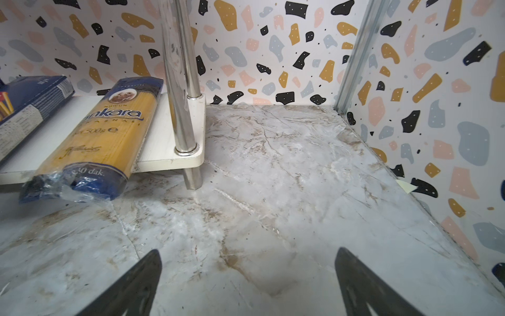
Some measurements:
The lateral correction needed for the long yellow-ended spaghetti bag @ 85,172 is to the left.
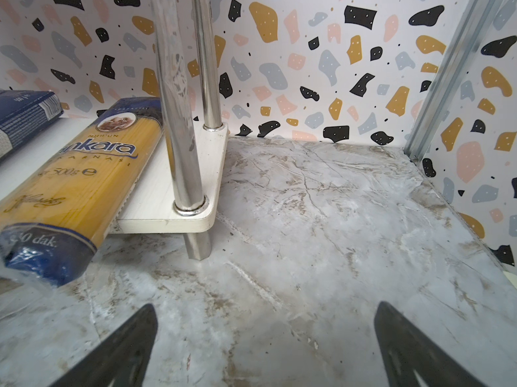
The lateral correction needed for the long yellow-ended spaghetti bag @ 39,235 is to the left.
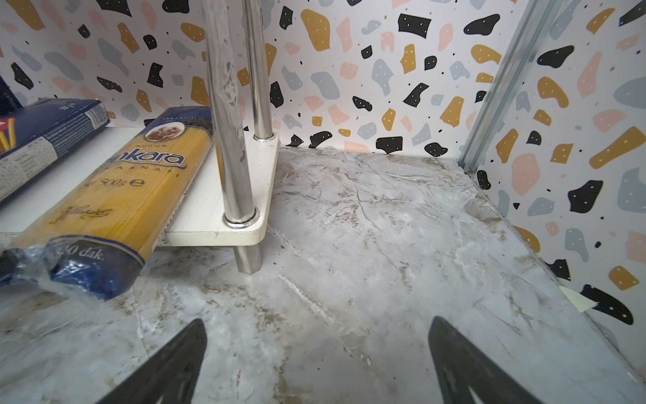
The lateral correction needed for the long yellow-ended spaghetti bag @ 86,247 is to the left.
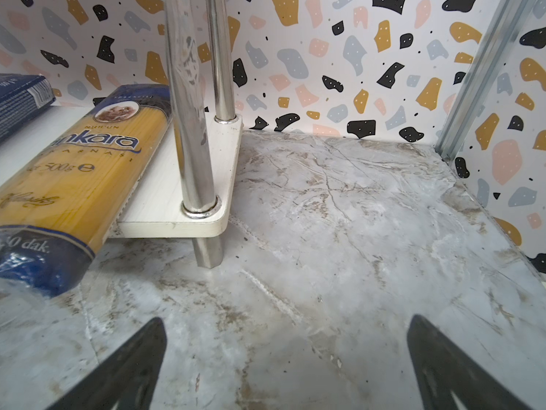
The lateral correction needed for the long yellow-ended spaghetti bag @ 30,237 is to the left.
